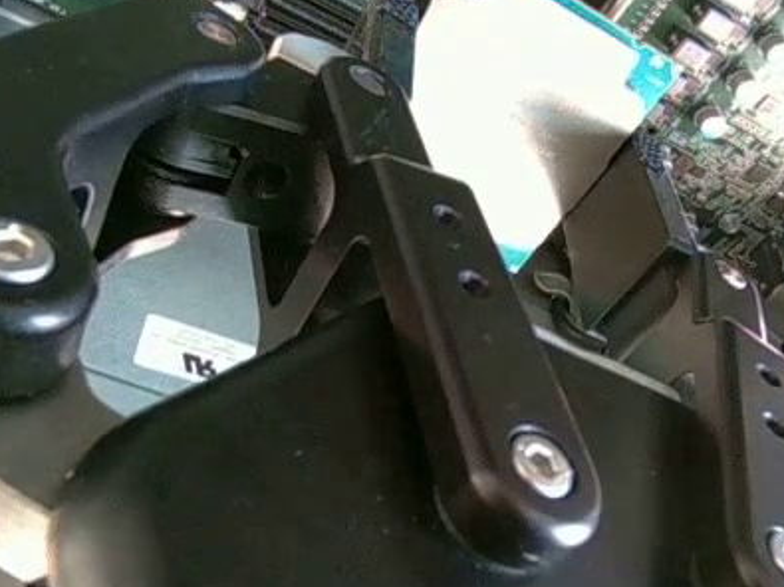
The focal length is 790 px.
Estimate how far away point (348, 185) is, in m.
0.105
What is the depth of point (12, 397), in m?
0.075
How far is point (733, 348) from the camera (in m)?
0.111
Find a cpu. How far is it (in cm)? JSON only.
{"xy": [534, 76], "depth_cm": 16.2}
